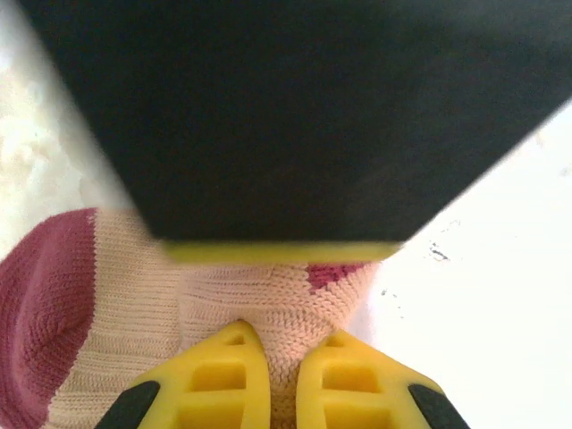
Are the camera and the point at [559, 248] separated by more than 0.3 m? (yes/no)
no
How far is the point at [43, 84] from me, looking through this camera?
approx. 0.155 m
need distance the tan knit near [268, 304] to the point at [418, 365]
approx. 0.074 m
